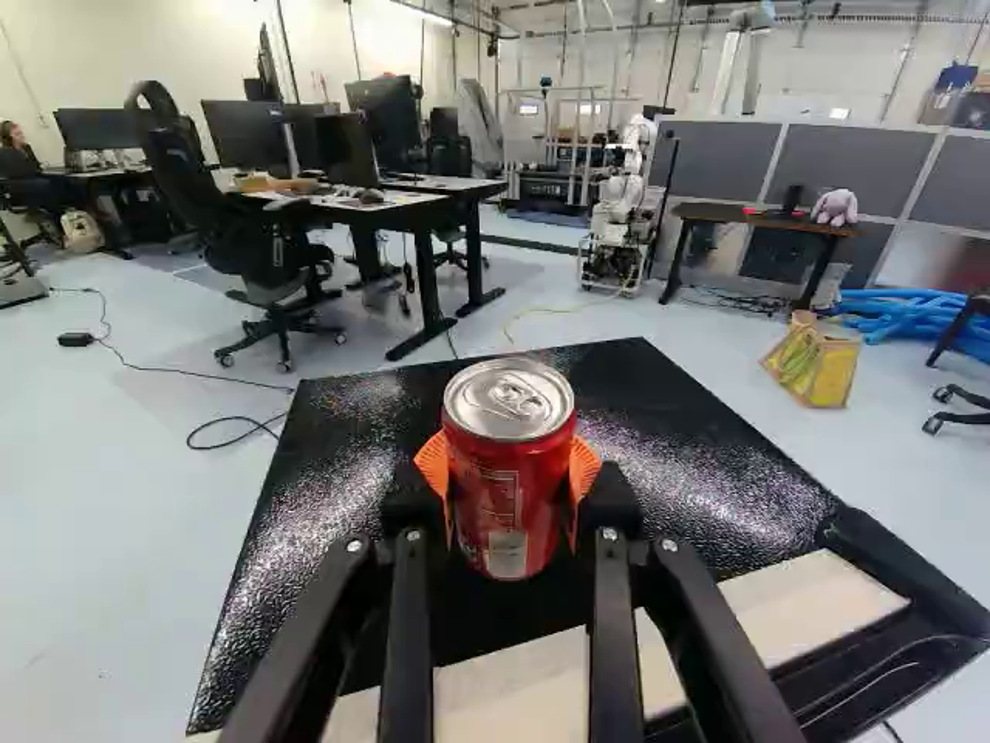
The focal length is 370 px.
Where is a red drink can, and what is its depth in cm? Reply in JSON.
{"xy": [492, 496], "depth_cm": 16.0}
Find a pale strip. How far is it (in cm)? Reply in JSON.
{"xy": [820, 601], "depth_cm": 23.5}
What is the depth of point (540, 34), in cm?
572.8
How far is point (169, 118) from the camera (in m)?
1.323
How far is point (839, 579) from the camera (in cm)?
24.7
